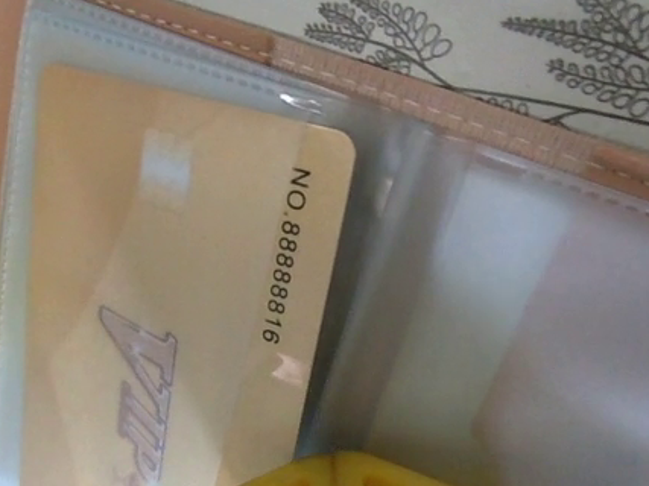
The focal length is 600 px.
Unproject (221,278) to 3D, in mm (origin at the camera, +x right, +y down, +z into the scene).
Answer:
(-15, 5, 88)

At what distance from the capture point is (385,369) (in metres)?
0.09

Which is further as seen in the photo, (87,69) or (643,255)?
(87,69)

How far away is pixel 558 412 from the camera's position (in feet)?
0.26

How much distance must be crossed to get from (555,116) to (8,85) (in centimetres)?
9.1

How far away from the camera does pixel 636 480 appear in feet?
0.25

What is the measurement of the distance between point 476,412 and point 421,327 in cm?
1.5

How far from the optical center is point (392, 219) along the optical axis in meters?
0.08

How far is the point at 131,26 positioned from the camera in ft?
0.31

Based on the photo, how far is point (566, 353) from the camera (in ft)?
0.26

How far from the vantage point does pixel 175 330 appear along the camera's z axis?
9.4 cm

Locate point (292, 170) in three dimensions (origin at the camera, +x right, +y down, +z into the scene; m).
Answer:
(-0.004, -0.010, 0.080)

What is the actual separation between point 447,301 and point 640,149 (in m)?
0.03

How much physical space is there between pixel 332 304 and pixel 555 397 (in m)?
0.03

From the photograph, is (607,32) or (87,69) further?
(87,69)

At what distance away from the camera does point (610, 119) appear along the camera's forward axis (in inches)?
2.81
